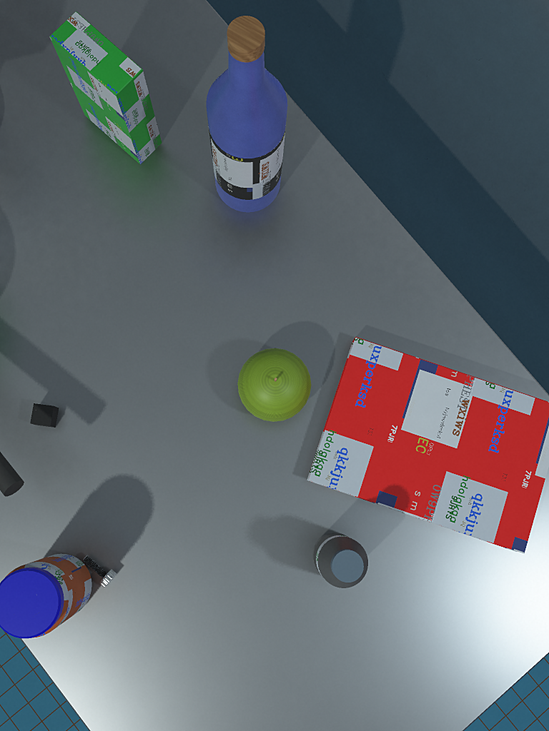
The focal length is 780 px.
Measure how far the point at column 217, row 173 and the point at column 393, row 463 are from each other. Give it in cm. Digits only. 36.5
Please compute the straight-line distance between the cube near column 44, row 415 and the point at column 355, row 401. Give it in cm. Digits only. 33.7
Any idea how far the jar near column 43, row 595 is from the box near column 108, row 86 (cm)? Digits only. 48.1
